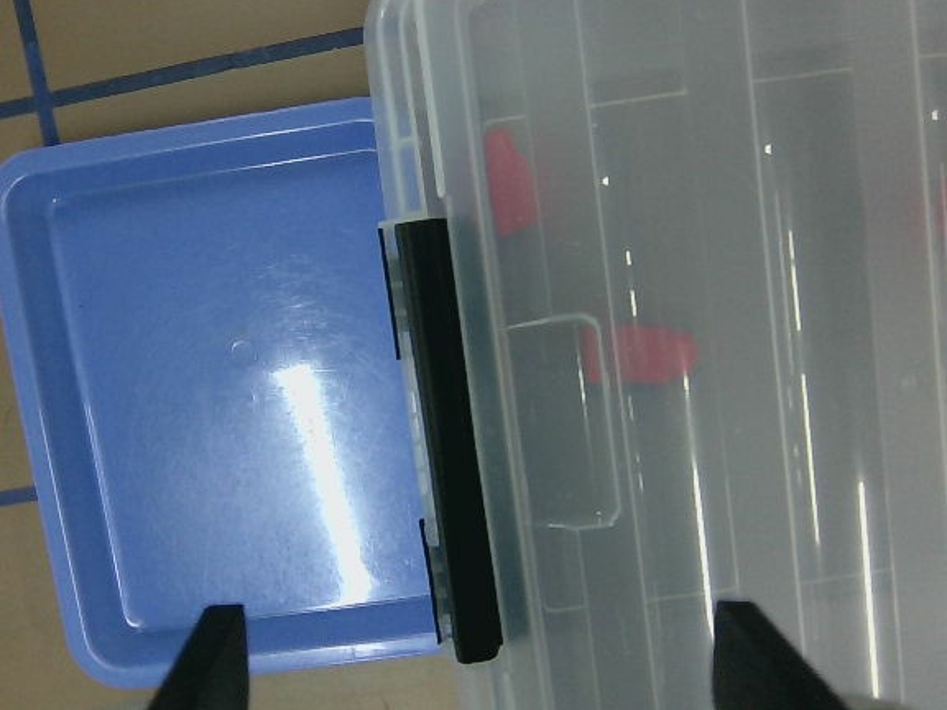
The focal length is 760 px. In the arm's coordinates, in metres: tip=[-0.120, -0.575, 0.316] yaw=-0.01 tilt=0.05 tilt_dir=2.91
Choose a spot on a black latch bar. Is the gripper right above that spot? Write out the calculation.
Black latch bar: at (446, 449)
Where the gripper would land: (473, 447)
Offset right in the image ≈ -0.011 m
Offset up in the image ≈ 0.000 m
Image right, in the arm's axes = (cos(yaw), sin(yaw)) = (cos(-0.01), sin(-0.01)) = (1.000, -0.010)
Image up, in the arm's axes = (-sin(yaw), cos(yaw)) = (0.010, 1.000)
Move = offset right · image right + offset up · image up = -0.011 · (1.000, -0.010) + 0.000 · (0.010, 1.000) = (-0.011, 0.000) m
Target = tip + move = (-0.120, -0.575) + (-0.011, 0.000) = (-0.131, -0.575) m
Distance to move = √((-0.011)² + 0.000²) = 0.011 m
Lined up (within 0.02 m)? 0.011 < 0.02, so yes
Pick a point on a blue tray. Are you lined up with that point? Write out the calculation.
Blue tray: at (207, 433)
Where the gripper would land: (473, 447)
Offset right in the image ≈ -0.165 m
Offset up in the image ≈ -0.033 m
Image right, in the arm's axes = (cos(yaw), sin(yaw)) = (cos(-0.01), sin(-0.01)) = (1.000, -0.010)
Image up, in the arm's axes = (-sin(yaw), cos(yaw)) = (0.010, 1.000)
Move = offset right · image right + offset up · image up = -0.165 · (1.000, -0.010) + (-0.033) · (0.010, 1.000) = (-0.165, -0.031) m
Target = tip + move = (-0.120, -0.575) + (-0.165, -0.031) = (-0.285, -0.606) m
Distance to move = √((-0.165)² + (-0.031)²) = 0.168 m
Lined up (within 0.02 m)? 0.168 ≥ 0.02, so no
